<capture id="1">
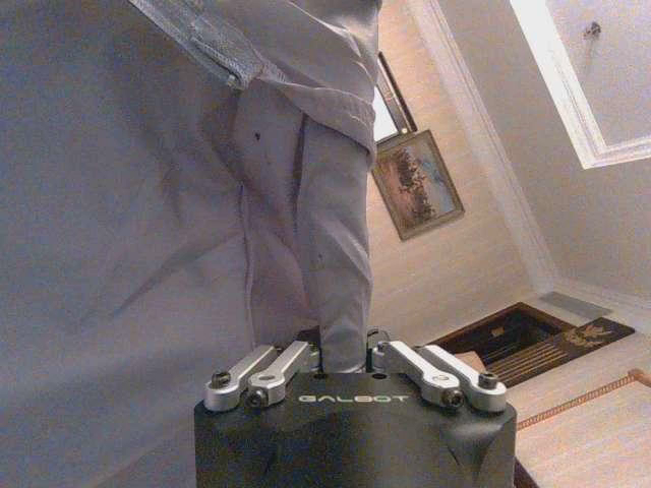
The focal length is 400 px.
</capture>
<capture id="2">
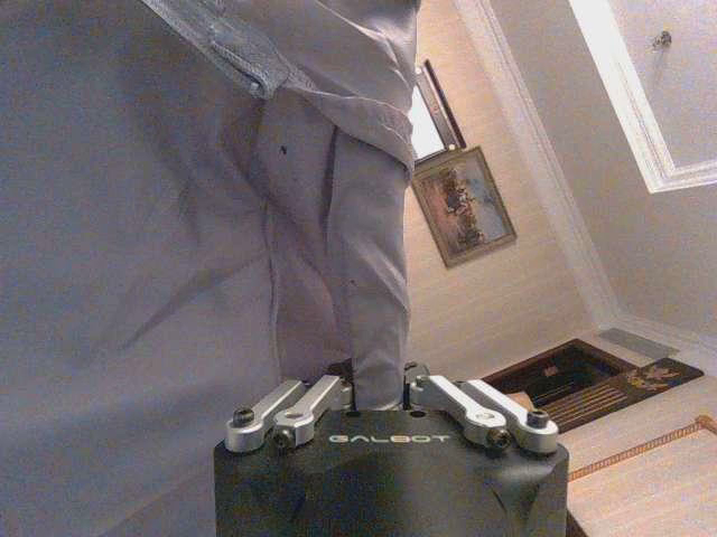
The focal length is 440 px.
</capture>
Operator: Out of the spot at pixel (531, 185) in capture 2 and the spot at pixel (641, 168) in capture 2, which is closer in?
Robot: the spot at pixel (641, 168) in capture 2
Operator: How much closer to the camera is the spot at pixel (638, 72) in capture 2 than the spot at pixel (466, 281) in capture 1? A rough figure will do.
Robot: 1.2 m
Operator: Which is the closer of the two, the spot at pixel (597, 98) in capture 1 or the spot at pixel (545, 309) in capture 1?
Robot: the spot at pixel (597, 98) in capture 1
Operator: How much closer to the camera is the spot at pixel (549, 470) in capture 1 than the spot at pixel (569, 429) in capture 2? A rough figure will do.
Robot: 0.7 m
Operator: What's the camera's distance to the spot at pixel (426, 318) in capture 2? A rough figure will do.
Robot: 3.7 m
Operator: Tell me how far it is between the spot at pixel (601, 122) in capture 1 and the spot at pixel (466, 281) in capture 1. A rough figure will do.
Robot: 1.7 m
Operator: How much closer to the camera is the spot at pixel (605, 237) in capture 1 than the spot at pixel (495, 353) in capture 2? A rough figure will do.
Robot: 1.0 m
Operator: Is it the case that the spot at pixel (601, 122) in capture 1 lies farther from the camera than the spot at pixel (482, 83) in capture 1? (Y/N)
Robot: N
